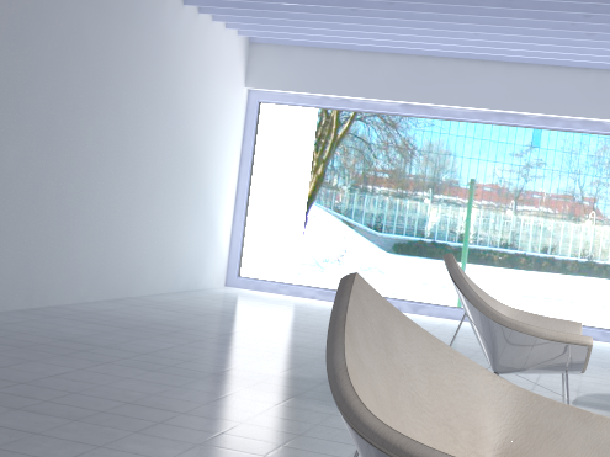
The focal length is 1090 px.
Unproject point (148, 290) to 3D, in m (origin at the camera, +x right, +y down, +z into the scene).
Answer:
(-1.32, 0.52, 9.16)

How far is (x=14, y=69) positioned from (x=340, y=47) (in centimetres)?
448

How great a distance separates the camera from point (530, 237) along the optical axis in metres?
11.9

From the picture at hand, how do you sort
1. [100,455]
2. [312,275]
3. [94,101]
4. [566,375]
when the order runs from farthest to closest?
[312,275] > [94,101] > [566,375] > [100,455]

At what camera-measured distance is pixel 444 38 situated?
9619mm

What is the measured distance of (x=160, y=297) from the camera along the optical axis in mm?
9090

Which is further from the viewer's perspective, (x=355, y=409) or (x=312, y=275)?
(x=312, y=275)

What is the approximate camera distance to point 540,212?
11841 mm

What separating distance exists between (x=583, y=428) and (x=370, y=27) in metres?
7.08

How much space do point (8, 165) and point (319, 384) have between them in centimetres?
256

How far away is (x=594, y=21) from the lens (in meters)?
7.93

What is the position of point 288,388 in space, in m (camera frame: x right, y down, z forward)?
(-0.08, 0.79, 5.38)

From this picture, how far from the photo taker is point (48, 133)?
285 inches

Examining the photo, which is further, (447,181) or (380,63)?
(447,181)

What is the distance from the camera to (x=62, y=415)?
412cm

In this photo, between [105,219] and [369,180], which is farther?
[369,180]

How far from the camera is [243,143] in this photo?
11.0m

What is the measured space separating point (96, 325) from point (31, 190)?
3.38ft

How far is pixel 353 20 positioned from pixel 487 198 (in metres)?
3.57

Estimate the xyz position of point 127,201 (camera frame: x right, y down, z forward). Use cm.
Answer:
(-140, -21, 856)

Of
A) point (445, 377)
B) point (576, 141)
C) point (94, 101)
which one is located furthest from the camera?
point (576, 141)

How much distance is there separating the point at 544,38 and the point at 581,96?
1162mm

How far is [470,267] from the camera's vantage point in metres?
12.0
